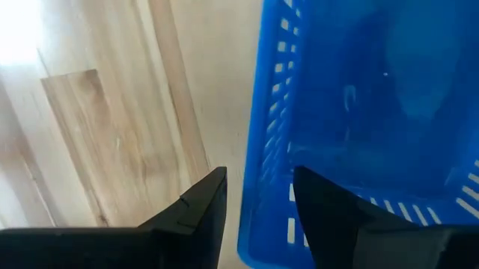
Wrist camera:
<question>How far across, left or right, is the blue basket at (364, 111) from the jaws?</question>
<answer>right 55 mm</answer>
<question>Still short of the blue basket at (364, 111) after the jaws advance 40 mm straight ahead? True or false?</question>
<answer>false</answer>
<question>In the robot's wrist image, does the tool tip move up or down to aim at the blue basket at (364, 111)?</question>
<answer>up</answer>
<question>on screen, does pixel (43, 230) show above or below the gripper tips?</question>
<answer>below</answer>
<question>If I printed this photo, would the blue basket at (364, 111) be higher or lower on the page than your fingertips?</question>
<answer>higher</answer>
